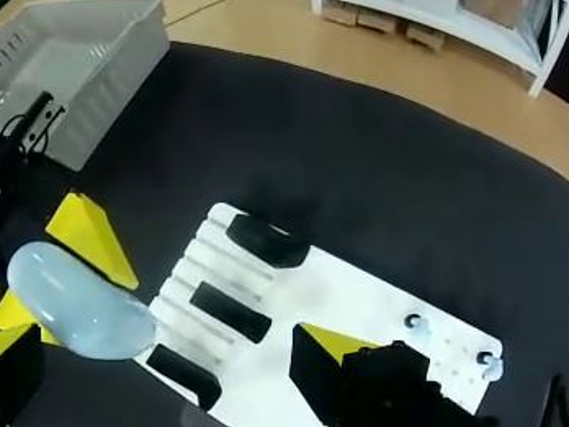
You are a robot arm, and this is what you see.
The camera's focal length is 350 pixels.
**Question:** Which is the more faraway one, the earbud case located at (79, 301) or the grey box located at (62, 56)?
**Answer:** The grey box

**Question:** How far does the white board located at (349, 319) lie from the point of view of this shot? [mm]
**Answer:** 262 millimeters

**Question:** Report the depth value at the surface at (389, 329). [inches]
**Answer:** 10 inches

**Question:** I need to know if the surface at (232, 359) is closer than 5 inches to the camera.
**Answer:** No

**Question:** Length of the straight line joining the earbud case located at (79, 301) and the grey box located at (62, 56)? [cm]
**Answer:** 54 centimeters

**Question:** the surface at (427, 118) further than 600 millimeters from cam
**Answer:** No

